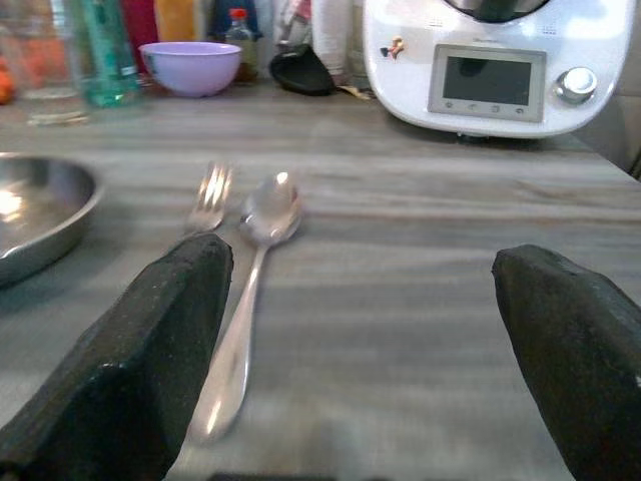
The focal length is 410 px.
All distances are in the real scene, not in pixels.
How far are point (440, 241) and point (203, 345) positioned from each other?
0.781ft

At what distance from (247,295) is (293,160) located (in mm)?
217

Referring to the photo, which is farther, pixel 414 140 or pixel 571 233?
pixel 414 140

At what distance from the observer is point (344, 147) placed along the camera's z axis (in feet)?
1.499

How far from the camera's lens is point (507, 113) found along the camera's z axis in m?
0.461

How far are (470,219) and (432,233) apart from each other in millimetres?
43

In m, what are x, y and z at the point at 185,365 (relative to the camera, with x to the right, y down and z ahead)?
(-0.024, 0.023, 0.073)

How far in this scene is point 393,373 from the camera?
0.190 metres

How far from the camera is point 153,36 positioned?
2.209 ft

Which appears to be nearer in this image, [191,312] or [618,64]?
[191,312]

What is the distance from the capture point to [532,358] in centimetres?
8.4

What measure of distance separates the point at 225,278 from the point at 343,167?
1.042ft

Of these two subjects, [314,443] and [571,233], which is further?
[571,233]

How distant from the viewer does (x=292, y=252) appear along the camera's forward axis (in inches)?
10.76

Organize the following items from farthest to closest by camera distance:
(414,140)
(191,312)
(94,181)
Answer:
(414,140) > (94,181) > (191,312)

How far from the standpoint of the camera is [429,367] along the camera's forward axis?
0.637 feet

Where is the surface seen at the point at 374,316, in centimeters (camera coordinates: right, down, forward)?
(2.9, 4.4, 22.3)

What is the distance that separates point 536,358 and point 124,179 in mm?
357

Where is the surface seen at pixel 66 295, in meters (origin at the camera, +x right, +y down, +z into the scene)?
(-0.141, 0.033, 0.227)

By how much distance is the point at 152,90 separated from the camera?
0.654m

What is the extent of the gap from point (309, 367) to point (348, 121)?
0.420 meters

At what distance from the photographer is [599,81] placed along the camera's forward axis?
454 mm

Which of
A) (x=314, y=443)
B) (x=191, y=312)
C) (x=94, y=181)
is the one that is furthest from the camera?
(x=94, y=181)
